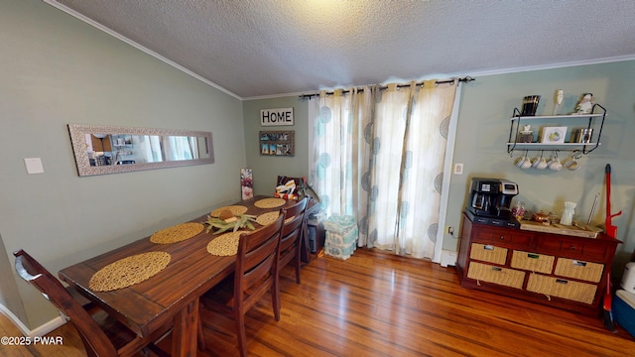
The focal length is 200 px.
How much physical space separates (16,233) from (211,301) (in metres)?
1.49

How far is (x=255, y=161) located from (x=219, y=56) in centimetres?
157

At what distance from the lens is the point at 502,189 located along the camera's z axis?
6.12 ft

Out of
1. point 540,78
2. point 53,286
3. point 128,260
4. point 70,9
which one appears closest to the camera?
point 53,286

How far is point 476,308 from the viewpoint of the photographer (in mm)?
1788

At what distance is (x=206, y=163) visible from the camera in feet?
8.98

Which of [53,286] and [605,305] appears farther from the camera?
[605,305]

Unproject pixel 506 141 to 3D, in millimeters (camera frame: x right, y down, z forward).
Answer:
(1859, -366, 2008)

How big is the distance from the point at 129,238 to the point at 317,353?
6.72 feet

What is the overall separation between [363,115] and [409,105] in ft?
1.66

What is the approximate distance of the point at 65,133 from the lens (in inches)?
62.8

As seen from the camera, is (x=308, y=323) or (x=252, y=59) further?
(x=252, y=59)

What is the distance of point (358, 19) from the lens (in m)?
1.44

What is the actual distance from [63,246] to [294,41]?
2506 millimetres

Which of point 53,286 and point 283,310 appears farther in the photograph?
point 283,310

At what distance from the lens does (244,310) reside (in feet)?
4.19

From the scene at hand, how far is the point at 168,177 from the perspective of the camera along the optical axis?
90.5 inches

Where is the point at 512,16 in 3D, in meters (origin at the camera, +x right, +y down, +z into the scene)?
(1.27, -1.06, 1.33)

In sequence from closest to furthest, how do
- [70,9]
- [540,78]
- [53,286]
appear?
[53,286] → [70,9] → [540,78]

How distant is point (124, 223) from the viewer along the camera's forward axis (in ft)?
6.45

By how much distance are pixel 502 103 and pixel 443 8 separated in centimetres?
126

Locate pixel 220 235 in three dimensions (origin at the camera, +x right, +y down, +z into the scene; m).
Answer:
(-0.75, 0.44, 1.59)

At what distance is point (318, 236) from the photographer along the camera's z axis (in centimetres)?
263
